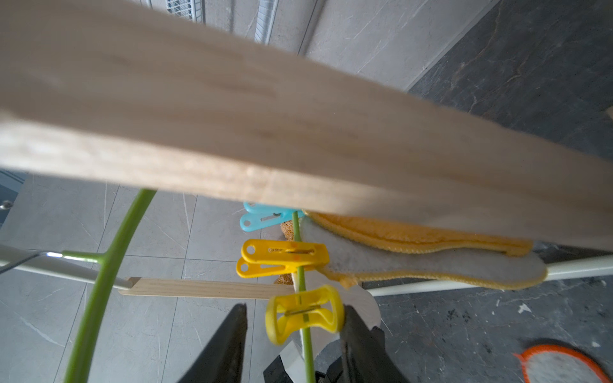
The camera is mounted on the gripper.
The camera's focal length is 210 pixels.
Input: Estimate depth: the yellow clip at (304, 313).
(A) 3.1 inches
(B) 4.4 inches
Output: (B) 4.4 inches
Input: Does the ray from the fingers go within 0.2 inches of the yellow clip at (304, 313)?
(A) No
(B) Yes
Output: (A) No
